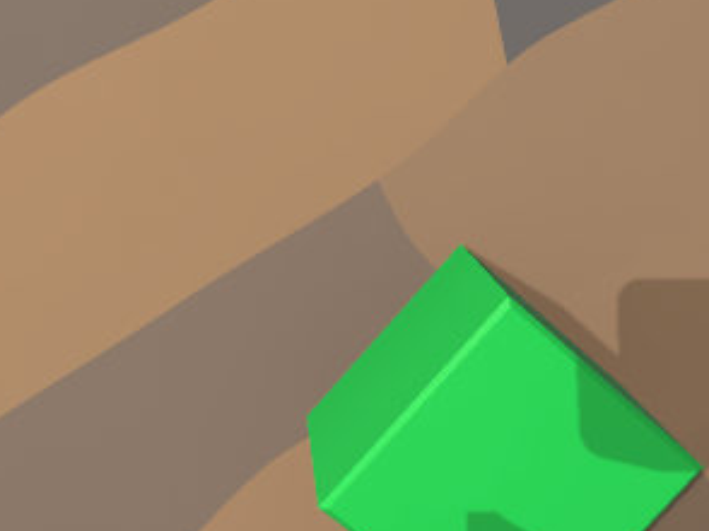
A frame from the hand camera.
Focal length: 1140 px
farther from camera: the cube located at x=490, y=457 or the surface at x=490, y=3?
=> the surface at x=490, y=3
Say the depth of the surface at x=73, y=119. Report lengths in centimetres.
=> about 21.6cm
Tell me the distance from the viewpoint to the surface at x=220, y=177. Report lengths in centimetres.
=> about 22.0cm
